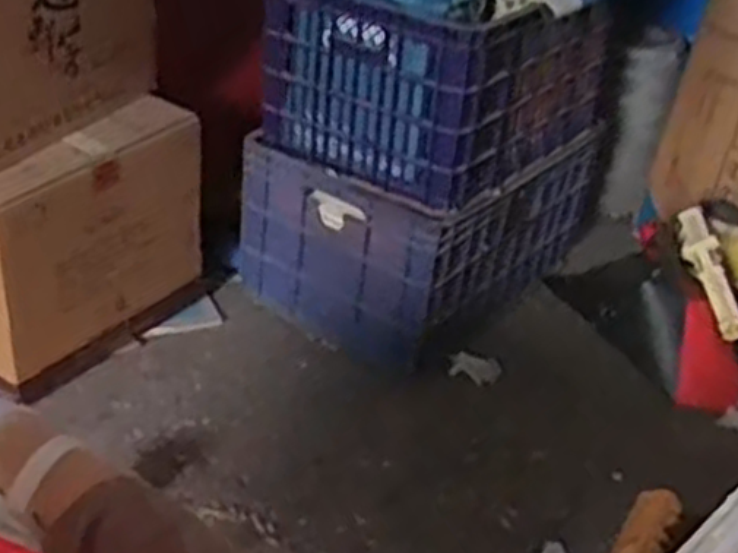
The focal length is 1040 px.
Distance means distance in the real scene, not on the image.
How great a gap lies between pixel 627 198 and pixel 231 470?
1.13 metres

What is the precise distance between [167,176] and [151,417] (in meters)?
0.34

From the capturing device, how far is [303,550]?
49.73 inches

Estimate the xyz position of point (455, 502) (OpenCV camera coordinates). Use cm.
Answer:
(10.6, 27.8, 127.7)

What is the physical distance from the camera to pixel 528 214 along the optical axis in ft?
5.53

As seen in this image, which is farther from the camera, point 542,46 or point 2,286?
point 542,46

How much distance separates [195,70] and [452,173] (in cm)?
52.7

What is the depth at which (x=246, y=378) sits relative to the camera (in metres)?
1.50

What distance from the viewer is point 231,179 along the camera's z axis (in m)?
1.67

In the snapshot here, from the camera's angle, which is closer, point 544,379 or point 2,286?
point 2,286

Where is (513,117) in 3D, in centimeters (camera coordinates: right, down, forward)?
(20.9, -22.9, 151.1)

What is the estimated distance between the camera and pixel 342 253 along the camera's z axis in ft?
5.13

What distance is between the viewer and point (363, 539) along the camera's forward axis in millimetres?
1255

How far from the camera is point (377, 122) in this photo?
1.47 m

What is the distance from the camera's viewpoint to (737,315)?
166.4 cm

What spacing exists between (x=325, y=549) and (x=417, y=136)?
0.56 meters

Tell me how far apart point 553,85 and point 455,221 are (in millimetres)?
280

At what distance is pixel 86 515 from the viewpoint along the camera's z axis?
74.1 cm

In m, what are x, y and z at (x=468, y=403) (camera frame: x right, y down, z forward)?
(0.142, 0.181, 1.486)

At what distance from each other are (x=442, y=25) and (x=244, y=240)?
521 mm

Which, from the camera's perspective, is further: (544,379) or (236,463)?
(544,379)
